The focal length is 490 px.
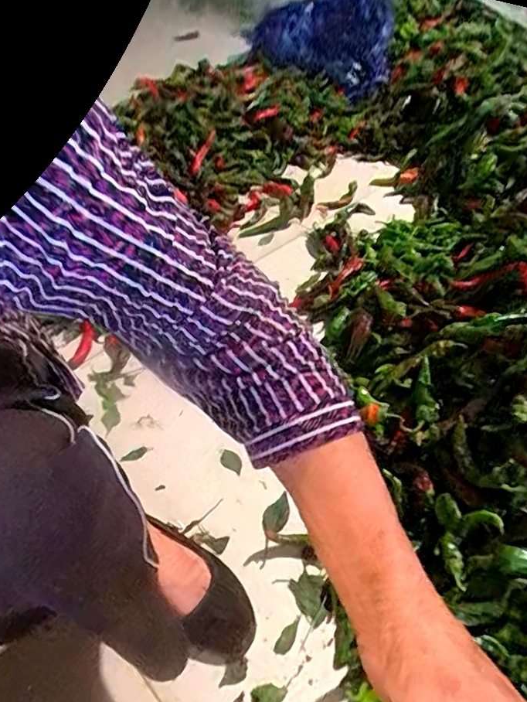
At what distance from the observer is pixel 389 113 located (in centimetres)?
127.3

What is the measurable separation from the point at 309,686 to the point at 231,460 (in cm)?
29.7

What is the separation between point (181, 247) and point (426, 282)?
0.634 m

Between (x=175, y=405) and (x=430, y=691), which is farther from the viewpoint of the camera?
(x=175, y=405)

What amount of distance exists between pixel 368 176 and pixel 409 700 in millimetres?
1319

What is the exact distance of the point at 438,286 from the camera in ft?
2.584

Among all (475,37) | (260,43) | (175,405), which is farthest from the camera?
(260,43)

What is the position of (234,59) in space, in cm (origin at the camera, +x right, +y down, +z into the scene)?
(-10.4, -102.8, 178.0)

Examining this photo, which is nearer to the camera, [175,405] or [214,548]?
[214,548]

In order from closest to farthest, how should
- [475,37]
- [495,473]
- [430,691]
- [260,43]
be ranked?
[430,691], [495,473], [475,37], [260,43]

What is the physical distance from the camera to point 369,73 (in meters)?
1.475

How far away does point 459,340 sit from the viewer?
669mm

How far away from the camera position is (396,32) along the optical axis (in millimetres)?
1537

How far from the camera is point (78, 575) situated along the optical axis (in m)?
0.471

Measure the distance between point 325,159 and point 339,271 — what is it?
0.538 m

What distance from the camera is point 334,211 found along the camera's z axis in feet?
3.915

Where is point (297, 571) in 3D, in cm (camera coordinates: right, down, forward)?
(4.2, 27.3, 59.1)

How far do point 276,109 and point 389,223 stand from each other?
1.732 ft

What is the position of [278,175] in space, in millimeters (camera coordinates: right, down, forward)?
(38, -458, 1304)

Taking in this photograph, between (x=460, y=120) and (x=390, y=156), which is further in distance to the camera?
(x=390, y=156)

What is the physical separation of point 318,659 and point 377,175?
1201 mm

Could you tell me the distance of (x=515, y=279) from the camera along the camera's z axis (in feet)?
2.155

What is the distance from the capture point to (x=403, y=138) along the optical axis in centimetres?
128.0
